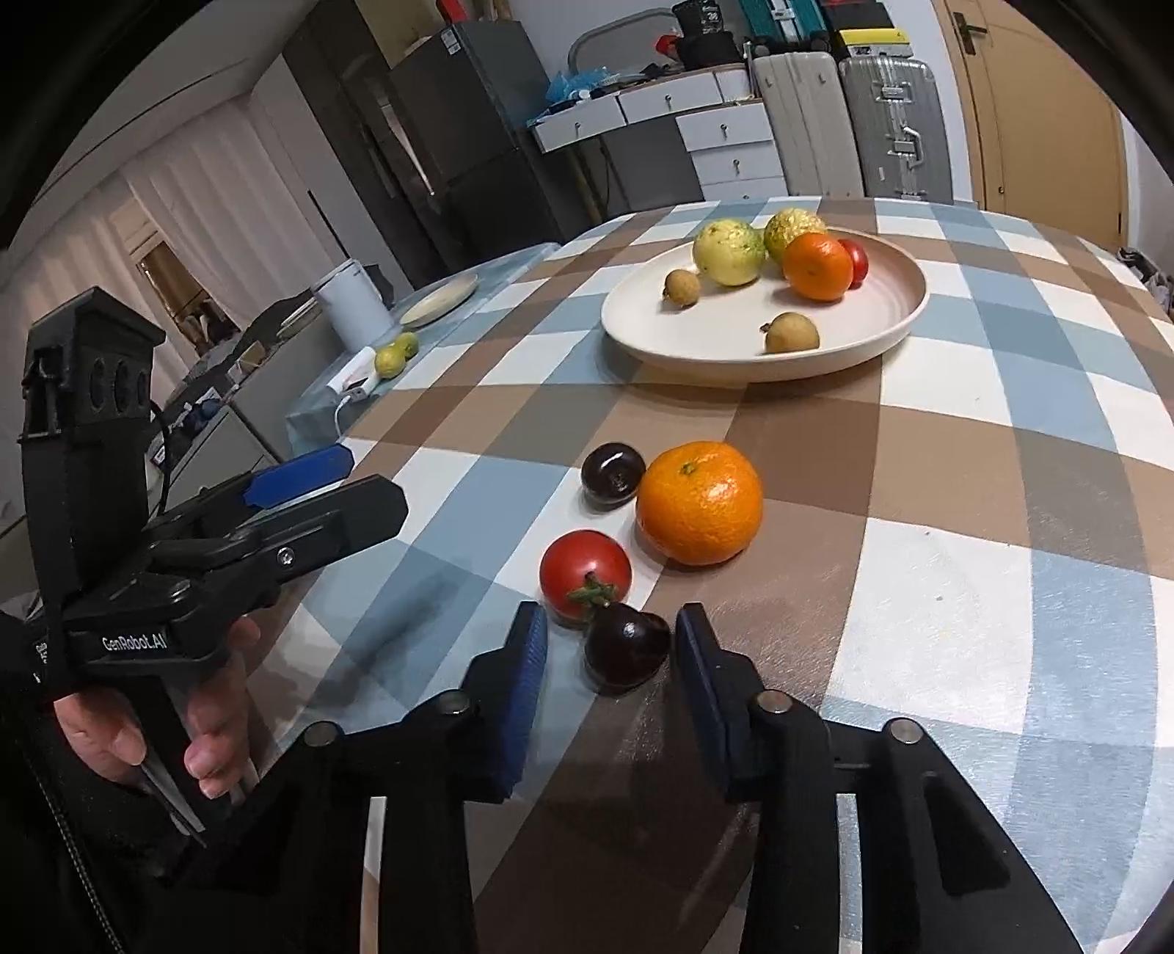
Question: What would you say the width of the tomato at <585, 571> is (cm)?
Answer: Approximately 3.6cm.

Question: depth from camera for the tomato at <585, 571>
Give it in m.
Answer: Approximately 0.166m.

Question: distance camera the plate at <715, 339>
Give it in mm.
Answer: Approximately 291mm.

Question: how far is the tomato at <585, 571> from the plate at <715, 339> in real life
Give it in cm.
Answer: Approximately 20.6cm.

